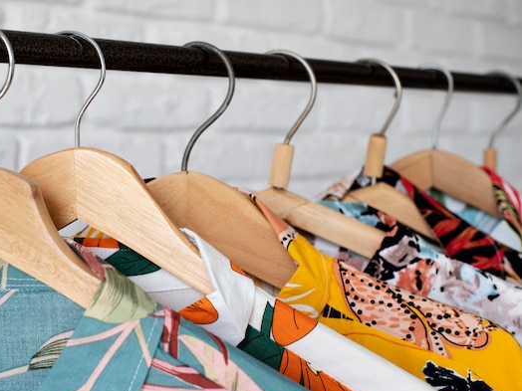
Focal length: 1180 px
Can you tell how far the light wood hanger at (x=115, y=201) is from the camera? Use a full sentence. The camera's distance to the light wood hanger at (x=115, y=201) comes out to 0.934m.
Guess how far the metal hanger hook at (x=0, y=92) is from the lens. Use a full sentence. From where the picture was taken, the metal hanger hook at (x=0, y=92) is about 0.906m away.
